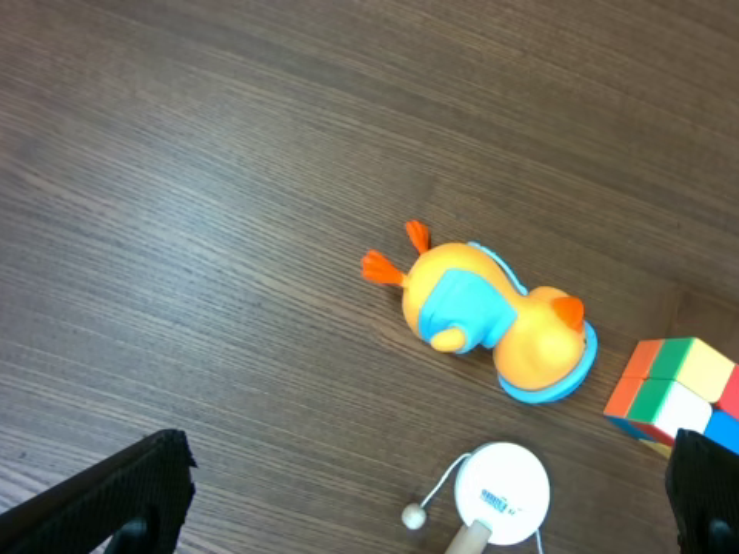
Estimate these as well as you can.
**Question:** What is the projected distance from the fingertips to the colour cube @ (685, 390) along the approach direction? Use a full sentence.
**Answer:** The approach depth from the fingertips to the colour cube @ (685, 390) is about 11.9 cm.

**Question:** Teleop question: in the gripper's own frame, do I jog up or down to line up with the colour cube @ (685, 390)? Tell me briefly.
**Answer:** It's down in the gripper's frame.

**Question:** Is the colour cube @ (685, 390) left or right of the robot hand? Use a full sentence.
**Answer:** From the hand's current position, the colour cube @ (685, 390) is to the right.

